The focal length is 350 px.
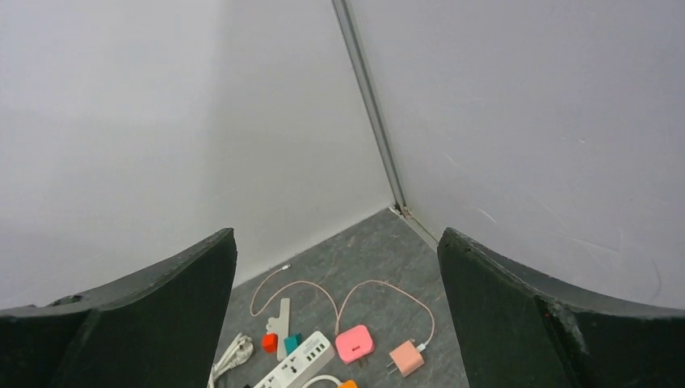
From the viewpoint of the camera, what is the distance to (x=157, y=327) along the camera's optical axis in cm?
8.5

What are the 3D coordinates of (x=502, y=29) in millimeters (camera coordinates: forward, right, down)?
(359, 167, -172)

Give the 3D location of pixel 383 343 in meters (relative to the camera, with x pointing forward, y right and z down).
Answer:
(0.634, 0.077, 0.271)

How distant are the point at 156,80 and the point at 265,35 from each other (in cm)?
22.8

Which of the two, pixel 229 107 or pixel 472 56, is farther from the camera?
pixel 229 107

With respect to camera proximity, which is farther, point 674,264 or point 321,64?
point 321,64

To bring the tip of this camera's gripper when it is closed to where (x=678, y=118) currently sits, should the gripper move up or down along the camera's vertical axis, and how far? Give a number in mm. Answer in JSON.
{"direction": "up", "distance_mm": 71}

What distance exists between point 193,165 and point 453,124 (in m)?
0.543

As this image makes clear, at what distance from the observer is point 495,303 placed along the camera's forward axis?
95 mm

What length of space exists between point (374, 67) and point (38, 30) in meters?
0.594

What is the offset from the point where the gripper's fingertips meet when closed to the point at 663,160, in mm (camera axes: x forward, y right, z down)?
(118, 251, -44)

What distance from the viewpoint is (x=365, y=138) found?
863mm

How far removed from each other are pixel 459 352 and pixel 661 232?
37.0 cm

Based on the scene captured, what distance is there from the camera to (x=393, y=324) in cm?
66.0

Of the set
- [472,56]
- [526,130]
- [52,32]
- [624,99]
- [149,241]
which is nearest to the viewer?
[624,99]

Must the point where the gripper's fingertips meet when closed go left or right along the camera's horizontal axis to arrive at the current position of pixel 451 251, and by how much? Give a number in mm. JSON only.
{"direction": "right", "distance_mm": 43}

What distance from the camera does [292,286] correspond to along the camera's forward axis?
0.829 m

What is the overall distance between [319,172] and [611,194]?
62.0cm

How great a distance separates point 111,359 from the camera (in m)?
0.068

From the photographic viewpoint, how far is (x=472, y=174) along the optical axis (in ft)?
1.784

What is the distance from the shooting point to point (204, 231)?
830 millimetres

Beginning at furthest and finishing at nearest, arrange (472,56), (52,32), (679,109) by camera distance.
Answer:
(52,32) > (472,56) > (679,109)

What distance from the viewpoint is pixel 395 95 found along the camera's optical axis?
690mm

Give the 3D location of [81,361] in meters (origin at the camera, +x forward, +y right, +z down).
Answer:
(0.061, -0.045, 0.029)

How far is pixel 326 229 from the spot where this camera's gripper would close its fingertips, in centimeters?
79.1

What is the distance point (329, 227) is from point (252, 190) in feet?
0.765

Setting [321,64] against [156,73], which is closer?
[156,73]
